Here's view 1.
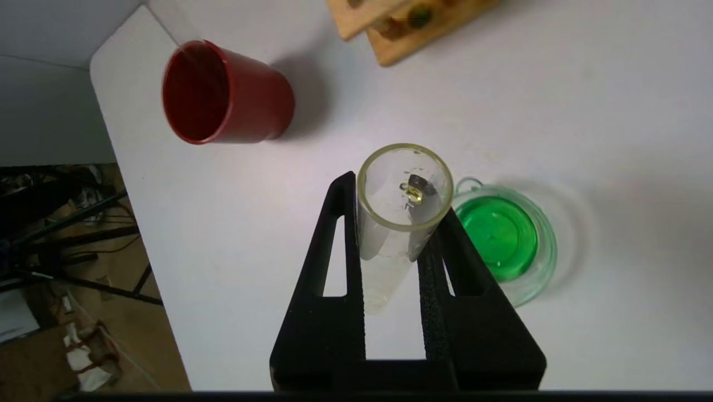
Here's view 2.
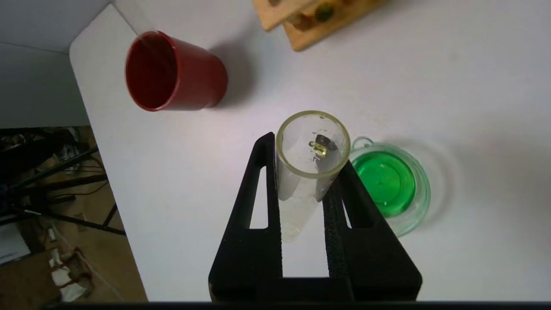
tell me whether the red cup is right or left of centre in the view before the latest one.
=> left
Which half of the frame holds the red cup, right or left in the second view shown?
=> left
